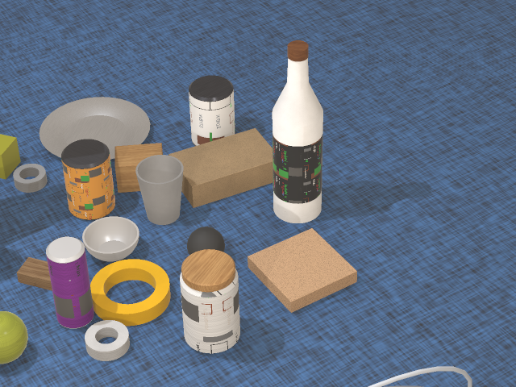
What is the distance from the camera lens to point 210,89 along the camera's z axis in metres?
2.01

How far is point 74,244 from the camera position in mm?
1679

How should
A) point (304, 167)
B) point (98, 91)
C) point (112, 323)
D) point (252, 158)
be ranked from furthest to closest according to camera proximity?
point (98, 91), point (252, 158), point (304, 167), point (112, 323)

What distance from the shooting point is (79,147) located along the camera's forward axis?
6.208ft

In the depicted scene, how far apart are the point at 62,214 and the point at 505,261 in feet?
2.26

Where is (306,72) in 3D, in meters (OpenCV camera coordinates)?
(0.070, -0.175, 1.770)

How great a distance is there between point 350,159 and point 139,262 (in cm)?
42.9

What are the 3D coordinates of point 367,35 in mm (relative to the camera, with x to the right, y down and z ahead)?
(208, -300, 2334)

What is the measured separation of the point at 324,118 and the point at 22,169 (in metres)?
0.53

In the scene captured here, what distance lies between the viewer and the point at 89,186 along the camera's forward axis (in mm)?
1879

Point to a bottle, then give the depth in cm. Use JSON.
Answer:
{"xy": [297, 143], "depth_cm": 181.3}

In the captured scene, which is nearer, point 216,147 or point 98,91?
point 216,147

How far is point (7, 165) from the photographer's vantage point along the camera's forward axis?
2.01 m

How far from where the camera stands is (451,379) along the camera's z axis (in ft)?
5.43

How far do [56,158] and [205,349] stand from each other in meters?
0.53

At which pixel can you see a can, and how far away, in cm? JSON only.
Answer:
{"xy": [88, 179], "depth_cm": 187.0}

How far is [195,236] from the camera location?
1812 mm

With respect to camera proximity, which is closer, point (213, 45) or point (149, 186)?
point (149, 186)

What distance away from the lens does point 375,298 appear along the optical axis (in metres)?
1.78
